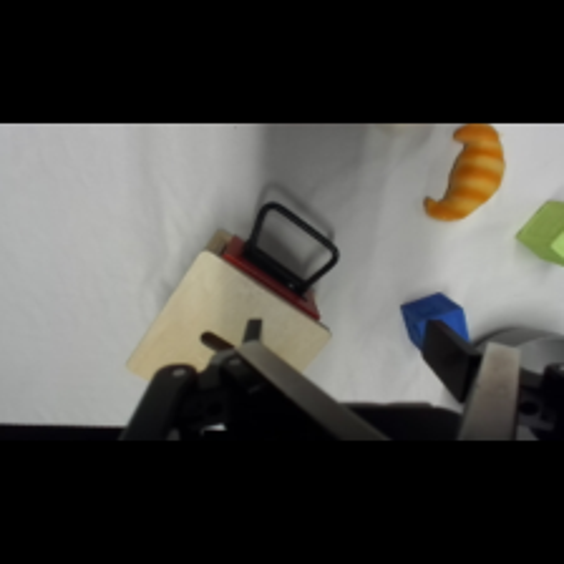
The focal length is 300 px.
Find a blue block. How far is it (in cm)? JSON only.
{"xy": [419, 313], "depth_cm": 39.6}
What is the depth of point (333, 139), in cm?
35.1
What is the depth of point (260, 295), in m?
0.296
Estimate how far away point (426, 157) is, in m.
0.361
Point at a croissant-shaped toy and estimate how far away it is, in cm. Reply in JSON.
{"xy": [477, 174], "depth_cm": 34.1}
